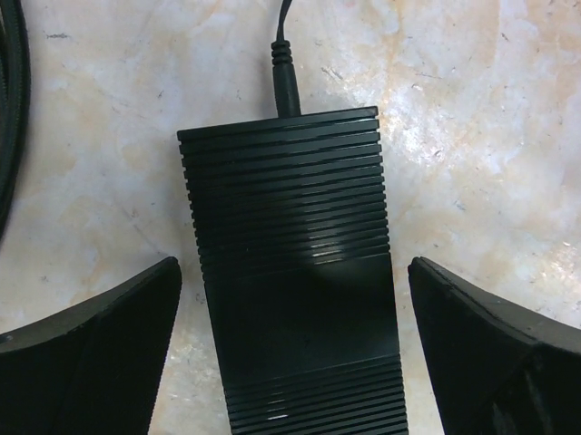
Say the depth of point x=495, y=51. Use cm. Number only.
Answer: 15.7
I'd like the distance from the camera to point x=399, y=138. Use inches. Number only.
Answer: 6.2
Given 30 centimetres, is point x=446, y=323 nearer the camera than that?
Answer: Yep
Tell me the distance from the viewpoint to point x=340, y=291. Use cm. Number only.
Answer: 13.6
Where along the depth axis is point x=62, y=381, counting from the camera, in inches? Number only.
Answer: 2.9
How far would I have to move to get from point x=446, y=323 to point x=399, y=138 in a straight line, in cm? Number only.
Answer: 7.7
